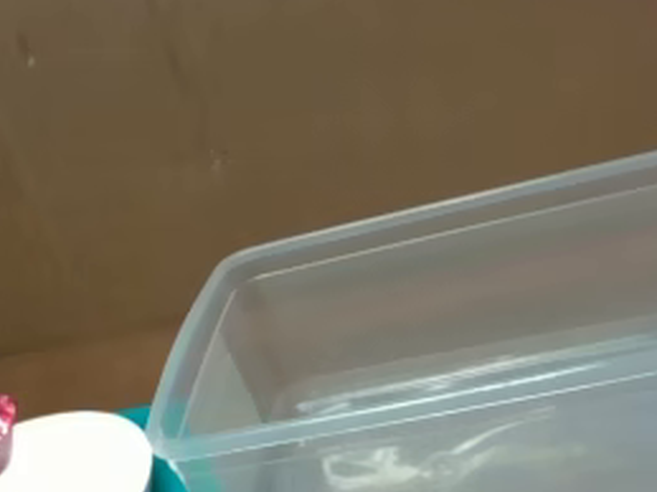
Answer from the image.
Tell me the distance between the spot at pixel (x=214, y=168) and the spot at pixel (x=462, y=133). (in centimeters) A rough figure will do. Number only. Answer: 18
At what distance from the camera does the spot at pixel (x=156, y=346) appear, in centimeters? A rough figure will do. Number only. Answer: 63
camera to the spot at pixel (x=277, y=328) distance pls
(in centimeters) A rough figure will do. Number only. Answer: 46
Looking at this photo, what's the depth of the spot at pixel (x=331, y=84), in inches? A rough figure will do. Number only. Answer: 23
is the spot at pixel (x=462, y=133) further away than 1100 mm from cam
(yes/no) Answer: no
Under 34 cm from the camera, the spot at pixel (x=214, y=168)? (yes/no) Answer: no
